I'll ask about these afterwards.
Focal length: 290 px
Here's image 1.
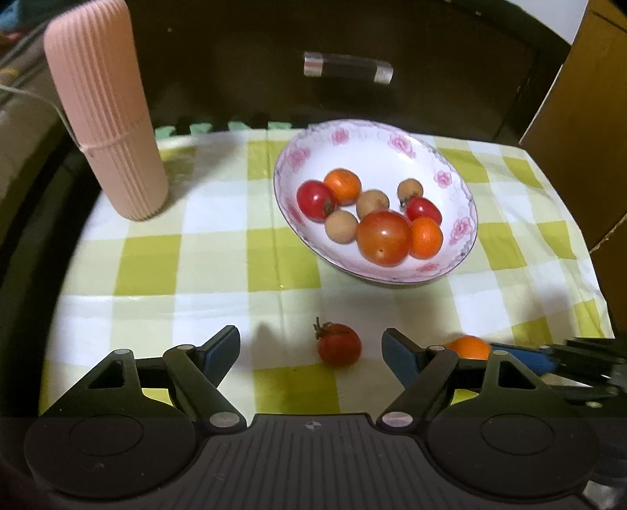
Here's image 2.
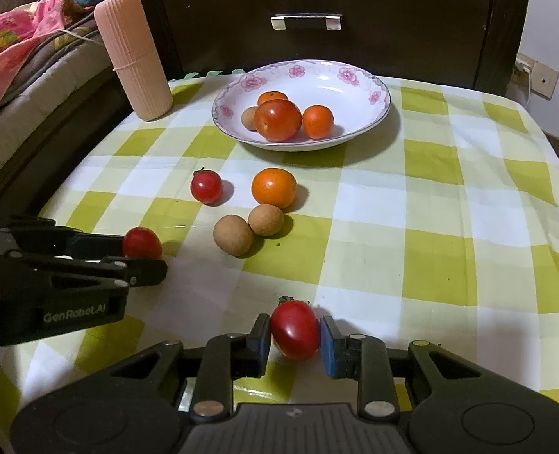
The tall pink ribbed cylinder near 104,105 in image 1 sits 12.6 cm from the camera.
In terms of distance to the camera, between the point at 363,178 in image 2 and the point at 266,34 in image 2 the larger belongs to the point at 266,34 in image 2.
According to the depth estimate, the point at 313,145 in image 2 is 22.8 cm from the camera.
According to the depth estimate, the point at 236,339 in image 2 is 9.8 cm from the camera.
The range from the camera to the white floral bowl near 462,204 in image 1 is 24.8 cm.
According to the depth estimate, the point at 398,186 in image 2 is 23.1 cm from the camera.
